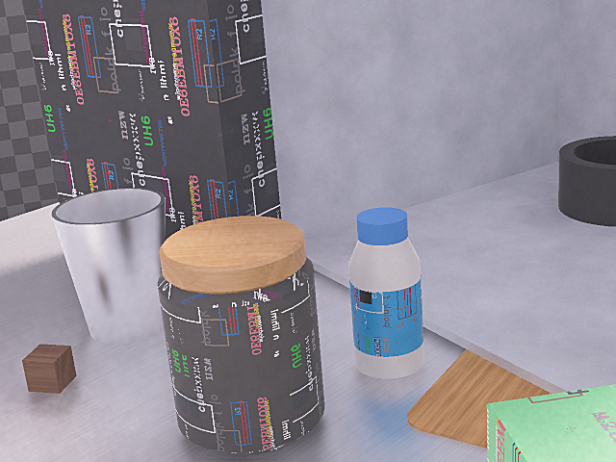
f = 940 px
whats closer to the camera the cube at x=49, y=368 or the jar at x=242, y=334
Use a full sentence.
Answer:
Between the cube at x=49, y=368 and the jar at x=242, y=334, the lens is nearest to the jar.
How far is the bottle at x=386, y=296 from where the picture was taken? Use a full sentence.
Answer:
The camera sees the bottle at x=386, y=296 at a depth of 552 mm.
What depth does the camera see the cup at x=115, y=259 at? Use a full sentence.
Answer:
The range from the camera to the cup at x=115, y=259 is 615 mm.
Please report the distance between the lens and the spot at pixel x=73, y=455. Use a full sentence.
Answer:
The camera sees the spot at pixel x=73, y=455 at a depth of 520 mm.
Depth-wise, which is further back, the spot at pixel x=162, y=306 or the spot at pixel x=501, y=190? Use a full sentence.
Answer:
Of the spot at pixel x=162, y=306 and the spot at pixel x=501, y=190, the more distant from the viewpoint is the spot at pixel x=501, y=190.
